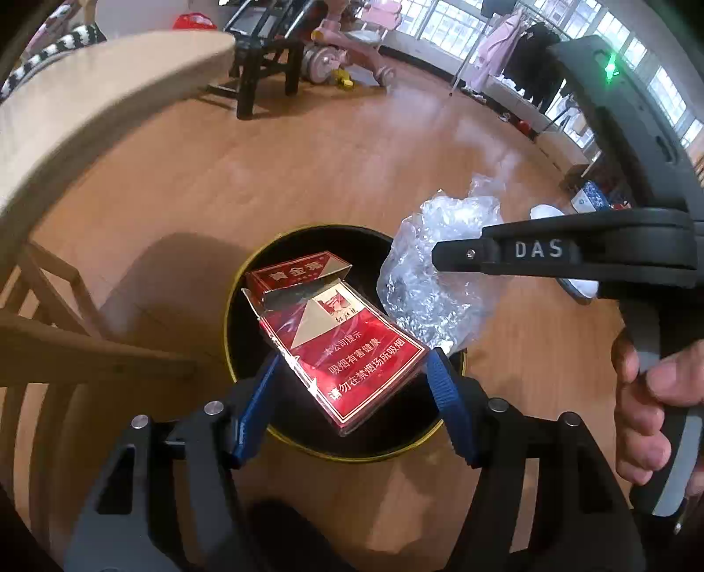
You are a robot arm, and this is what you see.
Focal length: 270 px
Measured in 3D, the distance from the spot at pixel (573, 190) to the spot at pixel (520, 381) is 189.5 centimeters.
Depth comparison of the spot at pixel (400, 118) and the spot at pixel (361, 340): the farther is the spot at pixel (400, 118).
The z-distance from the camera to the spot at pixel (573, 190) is 151.3 centimeters.
